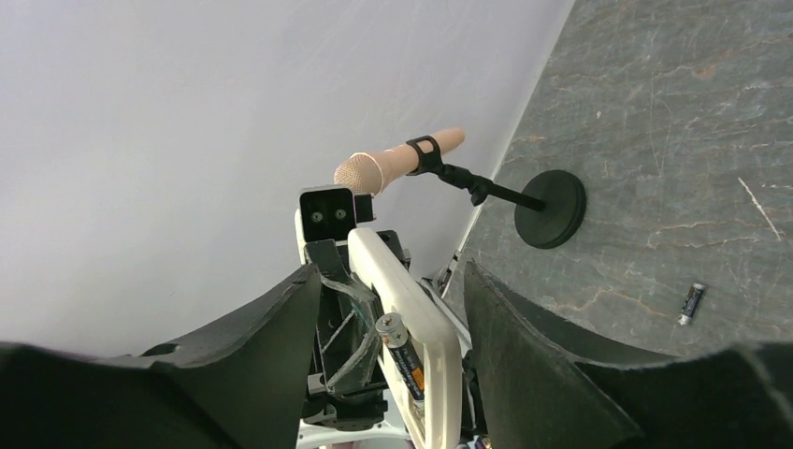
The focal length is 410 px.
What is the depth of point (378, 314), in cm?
17.7
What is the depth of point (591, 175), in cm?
53.2
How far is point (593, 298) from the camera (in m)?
0.486
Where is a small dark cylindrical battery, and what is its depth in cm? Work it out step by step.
Pixel: (698, 289)
Opposite edges: (683, 325), (699, 283)
Size in the image = √((699 − 683)² + (325 − 283)²) = 45 px
True size ≈ 4.3 cm
Distance from the camera = focal length × true size ÷ size in the image = 410 × 4.3 ÷ 45 = 39.2 cm
